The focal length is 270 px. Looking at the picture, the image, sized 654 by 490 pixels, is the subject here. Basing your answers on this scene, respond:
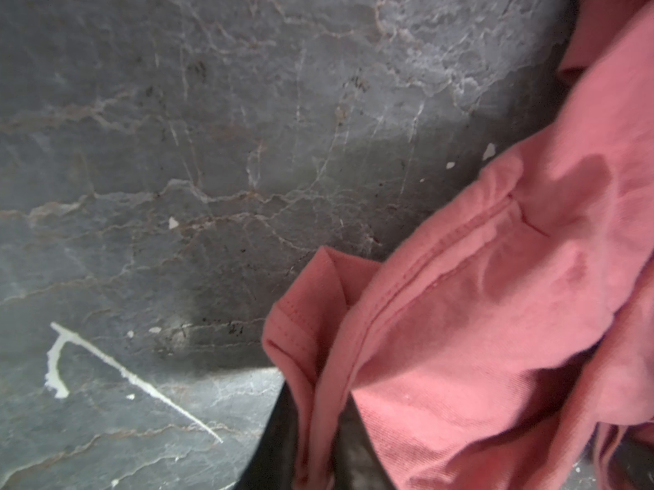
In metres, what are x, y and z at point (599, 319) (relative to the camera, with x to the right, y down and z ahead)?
(0.095, 0.024, 0.102)

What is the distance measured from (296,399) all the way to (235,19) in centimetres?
10.0

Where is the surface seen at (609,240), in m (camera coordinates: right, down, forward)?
(0.096, -0.002, 0.098)

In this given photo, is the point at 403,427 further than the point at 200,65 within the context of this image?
Yes

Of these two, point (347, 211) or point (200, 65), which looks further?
point (347, 211)

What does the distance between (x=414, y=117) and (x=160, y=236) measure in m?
0.089

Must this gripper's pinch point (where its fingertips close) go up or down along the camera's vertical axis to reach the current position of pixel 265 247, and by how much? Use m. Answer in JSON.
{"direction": "up", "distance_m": 0.046}

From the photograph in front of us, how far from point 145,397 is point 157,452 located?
23 millimetres

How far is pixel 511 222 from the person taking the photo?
0.319 feet

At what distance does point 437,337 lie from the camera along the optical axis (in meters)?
0.096

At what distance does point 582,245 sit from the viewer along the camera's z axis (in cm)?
8.9

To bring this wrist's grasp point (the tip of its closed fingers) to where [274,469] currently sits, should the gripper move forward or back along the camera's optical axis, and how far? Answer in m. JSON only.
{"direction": "back", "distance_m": 0.036}

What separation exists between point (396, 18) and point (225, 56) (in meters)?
0.053

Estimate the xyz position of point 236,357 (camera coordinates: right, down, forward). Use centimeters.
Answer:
(-3.3, 3.8, 9.9)

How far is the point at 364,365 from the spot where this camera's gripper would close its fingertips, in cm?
2.0

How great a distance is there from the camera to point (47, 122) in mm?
68

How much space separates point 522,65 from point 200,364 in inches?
5.83

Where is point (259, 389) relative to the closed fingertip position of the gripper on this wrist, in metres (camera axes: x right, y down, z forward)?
(-0.020, 0.004, 0.009)

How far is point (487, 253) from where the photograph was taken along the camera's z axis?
0.319ft

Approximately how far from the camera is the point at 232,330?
9.5 centimetres

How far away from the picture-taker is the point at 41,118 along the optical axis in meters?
0.067

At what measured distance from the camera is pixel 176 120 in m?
0.075

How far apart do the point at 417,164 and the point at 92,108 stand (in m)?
0.099

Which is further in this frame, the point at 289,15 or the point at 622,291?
the point at 622,291

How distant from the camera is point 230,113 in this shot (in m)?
0.078
